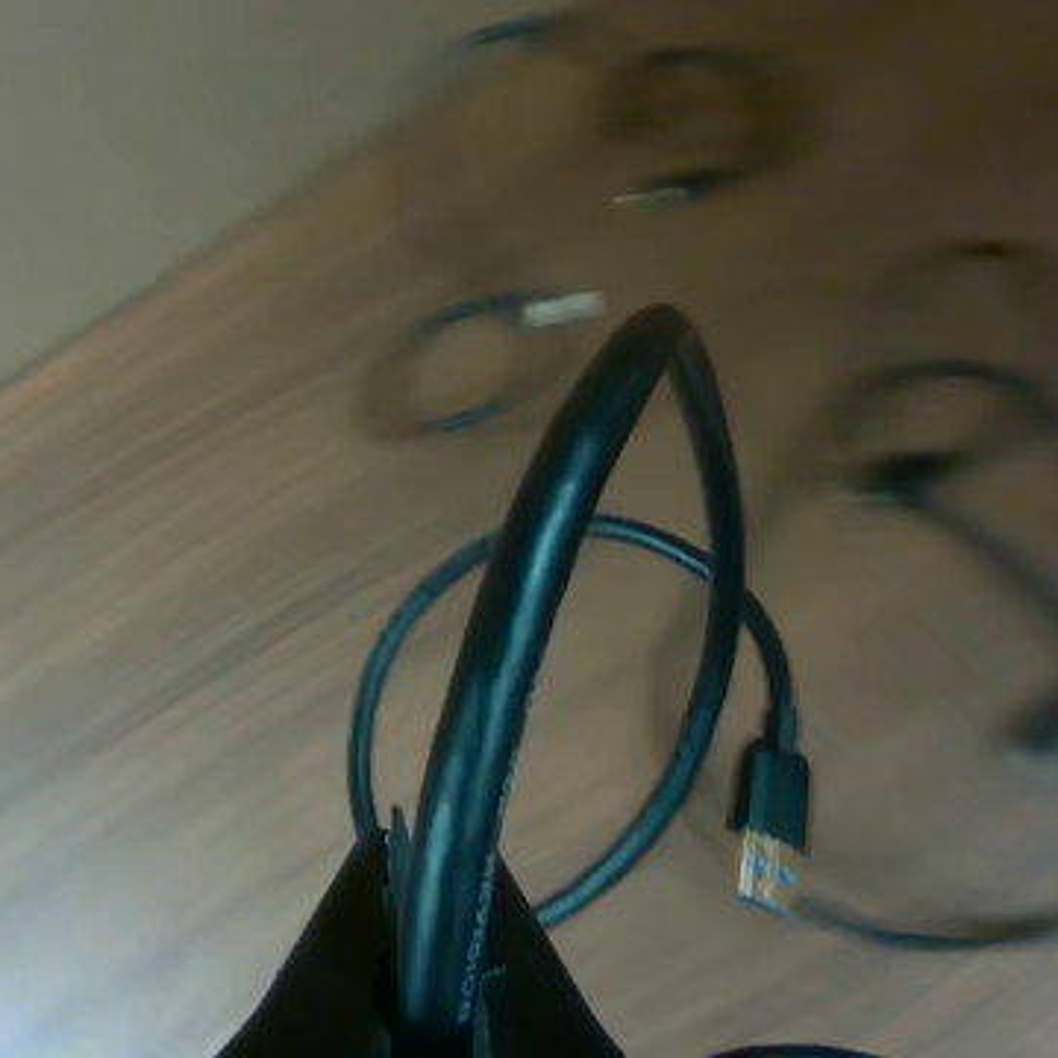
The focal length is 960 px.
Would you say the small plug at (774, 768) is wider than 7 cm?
No.
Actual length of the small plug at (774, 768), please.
Around 6.2 cm.
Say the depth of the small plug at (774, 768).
Around 38.6 cm.
